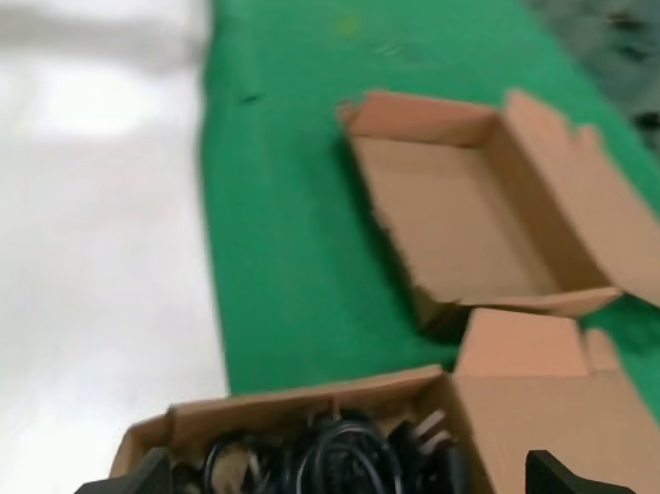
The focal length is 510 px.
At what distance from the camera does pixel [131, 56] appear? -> Close to 52.2 cm.
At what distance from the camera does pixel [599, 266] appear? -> Close to 47.5 cm.
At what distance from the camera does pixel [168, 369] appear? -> Close to 33.6 cm.
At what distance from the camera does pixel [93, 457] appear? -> Close to 28.9 cm.
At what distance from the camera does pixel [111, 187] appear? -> Close to 41.2 cm.
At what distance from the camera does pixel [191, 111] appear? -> Close to 49.9 cm.
